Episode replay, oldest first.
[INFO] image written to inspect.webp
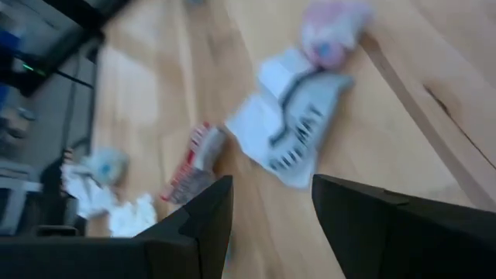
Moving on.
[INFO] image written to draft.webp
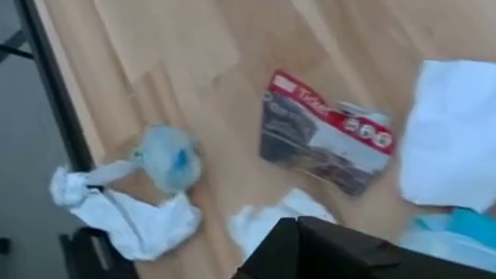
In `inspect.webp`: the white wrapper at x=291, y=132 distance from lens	0.196m
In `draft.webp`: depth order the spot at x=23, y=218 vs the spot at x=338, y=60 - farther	The spot at x=23, y=218
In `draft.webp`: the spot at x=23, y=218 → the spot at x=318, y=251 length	1.554m
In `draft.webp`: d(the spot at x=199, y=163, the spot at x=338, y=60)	0.108m
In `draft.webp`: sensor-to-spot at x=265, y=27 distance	0.283m
